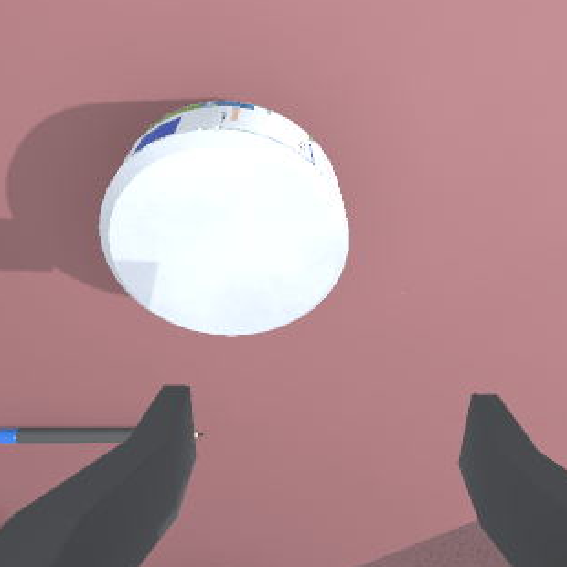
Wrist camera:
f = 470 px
How much should the claw move across and up or down to aim at the pen @ (64, 436)? No need to be exact.
Answer:
left by 14 centimetres / down by 11 centimetres
How much should the claw move across and up or down to aim at the can @ (225, 220)? No need to be exact.
Answer:
left by 3 centimetres / up by 3 centimetres
How much should the claw move across and up or down to aim at point (536, 77)? No need to be exact.
Answer:
right by 8 centimetres / up by 8 centimetres
How much should the claw move across and up or down to aim at point (514, 134)? No need to be exact.
Answer:
right by 7 centimetres / up by 6 centimetres
How much should the claw move across and up or down to aim at point (209, 266)? No need to be exact.
Answer:
left by 4 centimetres / up by 2 centimetres
Teleop check — nudging the hand 30 centimetres forward, would it still be short of the pen @ (64, 436)?
Answer:
no
